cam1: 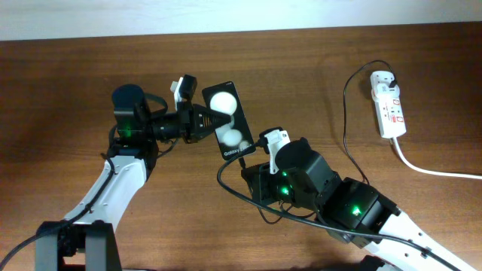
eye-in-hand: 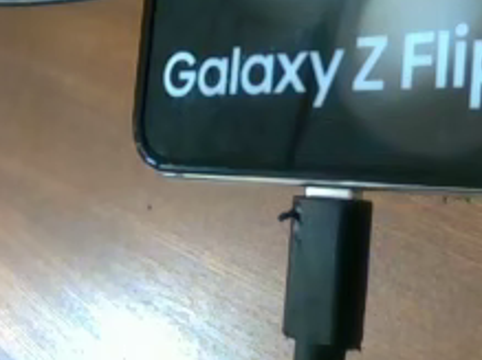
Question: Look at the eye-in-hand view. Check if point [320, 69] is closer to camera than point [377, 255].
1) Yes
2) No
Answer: 1) Yes

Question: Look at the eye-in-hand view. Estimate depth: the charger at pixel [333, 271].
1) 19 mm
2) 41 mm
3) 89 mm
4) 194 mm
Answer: 3) 89 mm

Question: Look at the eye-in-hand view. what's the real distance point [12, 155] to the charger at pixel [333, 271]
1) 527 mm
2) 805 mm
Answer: 1) 527 mm

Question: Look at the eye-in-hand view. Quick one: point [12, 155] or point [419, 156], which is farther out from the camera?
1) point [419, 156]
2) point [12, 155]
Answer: 2) point [12, 155]

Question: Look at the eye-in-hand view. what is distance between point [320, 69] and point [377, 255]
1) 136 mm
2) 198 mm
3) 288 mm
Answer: 3) 288 mm

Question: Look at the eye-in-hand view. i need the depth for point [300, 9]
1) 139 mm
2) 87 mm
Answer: 2) 87 mm

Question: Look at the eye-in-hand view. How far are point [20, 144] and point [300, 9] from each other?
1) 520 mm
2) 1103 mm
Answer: 1) 520 mm

